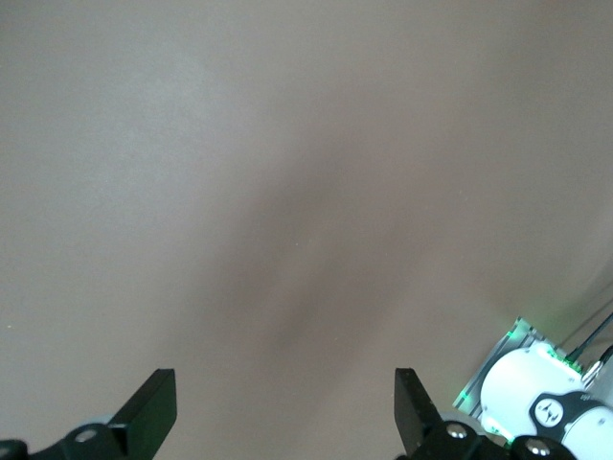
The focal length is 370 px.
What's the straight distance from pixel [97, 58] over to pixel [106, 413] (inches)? 17.1 inches
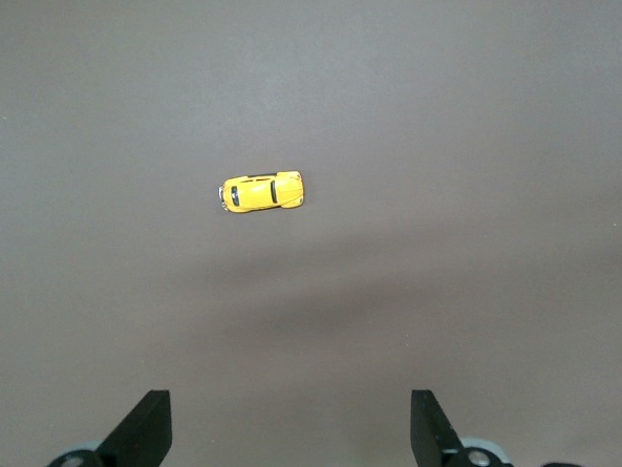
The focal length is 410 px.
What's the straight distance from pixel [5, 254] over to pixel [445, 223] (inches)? 24.0 inches
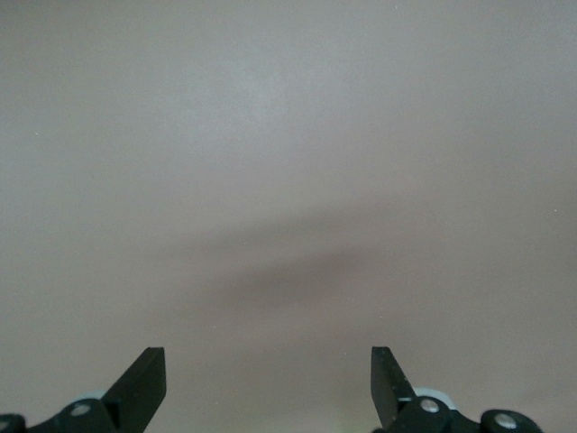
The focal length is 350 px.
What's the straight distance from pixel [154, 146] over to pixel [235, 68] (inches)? 6.7 inches
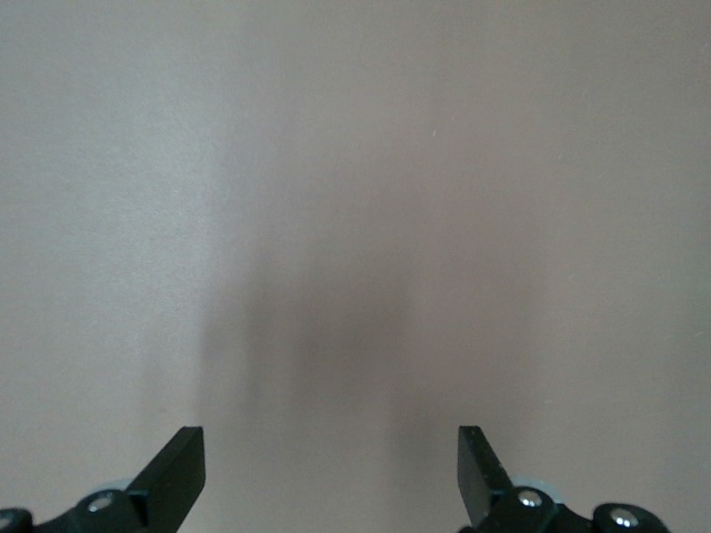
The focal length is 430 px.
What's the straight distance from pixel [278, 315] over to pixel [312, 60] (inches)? 6.6 inches
